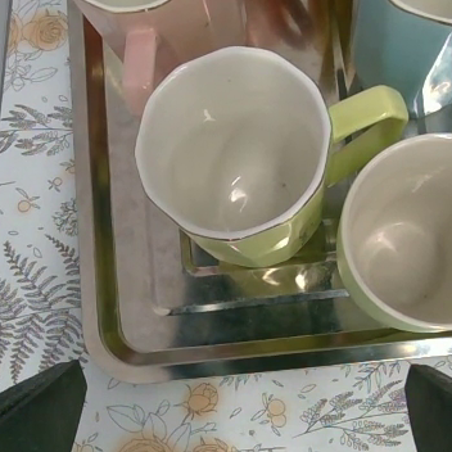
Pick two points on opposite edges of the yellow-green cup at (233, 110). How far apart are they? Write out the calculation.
Real size ≈ 8.2 cm
Opposite edges: (183, 65), (323, 191)
Size in pixels = sqrt((323 - 183)^2 + (191 - 65)^2) = 188 px
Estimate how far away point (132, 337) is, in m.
0.34
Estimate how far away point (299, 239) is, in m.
0.28
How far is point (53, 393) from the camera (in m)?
0.13
